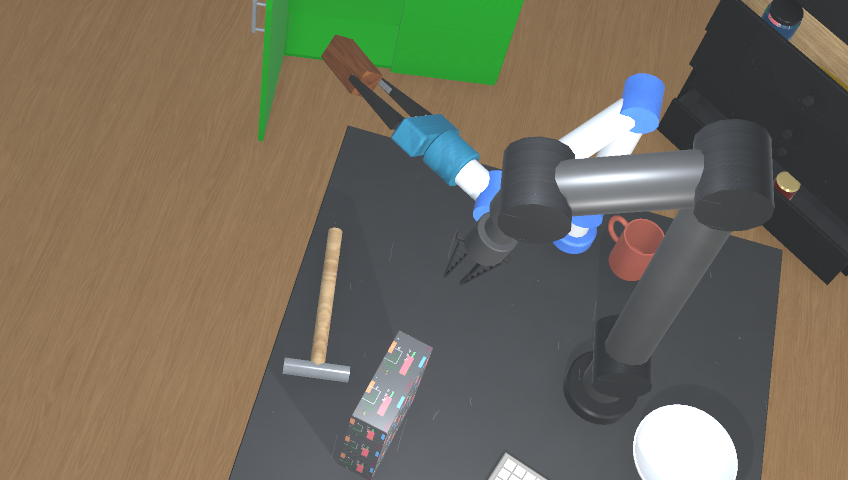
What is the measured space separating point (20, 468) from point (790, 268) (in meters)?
2.013

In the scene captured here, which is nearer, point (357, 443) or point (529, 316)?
point (357, 443)

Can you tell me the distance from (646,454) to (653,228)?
1.340ft

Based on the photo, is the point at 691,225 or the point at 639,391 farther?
the point at 639,391

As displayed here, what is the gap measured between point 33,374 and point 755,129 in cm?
190.3

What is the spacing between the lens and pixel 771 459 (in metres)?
2.983

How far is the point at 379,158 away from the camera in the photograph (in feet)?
7.474

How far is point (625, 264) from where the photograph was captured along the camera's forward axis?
7.181 feet

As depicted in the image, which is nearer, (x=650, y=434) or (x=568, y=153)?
(x=568, y=153)

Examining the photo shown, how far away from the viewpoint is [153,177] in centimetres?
311.3

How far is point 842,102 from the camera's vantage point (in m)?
2.800

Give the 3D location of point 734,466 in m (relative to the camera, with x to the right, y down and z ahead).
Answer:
(0.514, 0.375, 2.015)

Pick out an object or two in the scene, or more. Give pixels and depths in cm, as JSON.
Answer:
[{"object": "block", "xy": [350, 63], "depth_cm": 198.5}, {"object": "mug", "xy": [637, 239], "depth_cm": 223.8}]

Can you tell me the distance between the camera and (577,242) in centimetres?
221.1

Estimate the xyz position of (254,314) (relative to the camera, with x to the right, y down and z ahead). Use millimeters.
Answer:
(-413, 182, 2966)

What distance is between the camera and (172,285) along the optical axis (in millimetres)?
2971

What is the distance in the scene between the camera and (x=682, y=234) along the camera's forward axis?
5.261 ft

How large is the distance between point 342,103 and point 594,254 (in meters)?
1.264
